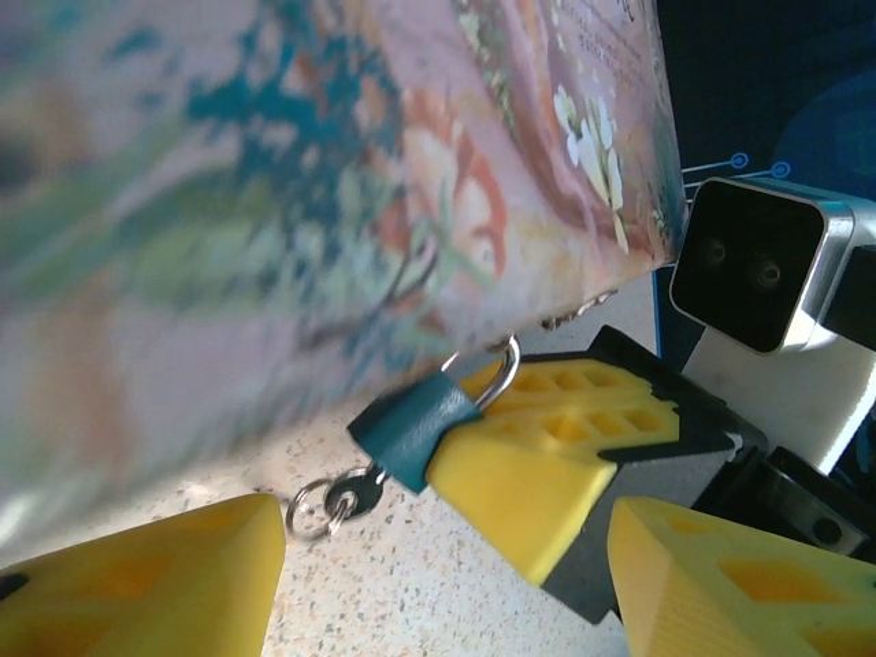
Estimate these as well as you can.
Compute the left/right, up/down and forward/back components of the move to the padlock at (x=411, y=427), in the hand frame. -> left by 7 mm, up by 2 mm and forward by 24 mm
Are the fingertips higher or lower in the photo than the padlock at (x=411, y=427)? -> lower
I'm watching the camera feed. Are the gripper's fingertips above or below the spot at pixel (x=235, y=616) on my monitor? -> above
